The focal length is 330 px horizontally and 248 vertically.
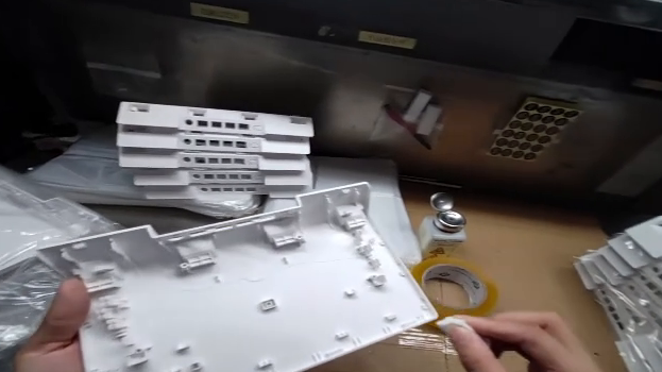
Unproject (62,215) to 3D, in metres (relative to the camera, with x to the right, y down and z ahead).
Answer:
(-0.271, 0.043, 0.365)

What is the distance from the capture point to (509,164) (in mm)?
609

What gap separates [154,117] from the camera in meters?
0.439

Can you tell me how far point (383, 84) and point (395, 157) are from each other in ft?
0.521

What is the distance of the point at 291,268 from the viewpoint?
0.259 m

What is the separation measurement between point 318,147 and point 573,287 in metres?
0.532

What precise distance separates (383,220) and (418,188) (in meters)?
0.234

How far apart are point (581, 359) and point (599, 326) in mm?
347

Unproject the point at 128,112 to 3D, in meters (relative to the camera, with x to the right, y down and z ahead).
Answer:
(-0.235, -0.110, 0.440)

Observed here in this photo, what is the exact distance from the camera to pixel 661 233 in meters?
0.358

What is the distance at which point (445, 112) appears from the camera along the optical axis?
1.858 ft

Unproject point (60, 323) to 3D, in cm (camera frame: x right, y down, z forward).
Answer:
(-16.4, 11.1, 20.4)

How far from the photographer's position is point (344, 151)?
2.108ft

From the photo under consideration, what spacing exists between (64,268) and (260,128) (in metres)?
0.304

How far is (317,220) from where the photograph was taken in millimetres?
292

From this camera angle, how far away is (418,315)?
0.773 ft

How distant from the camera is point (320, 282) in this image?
9.87 inches
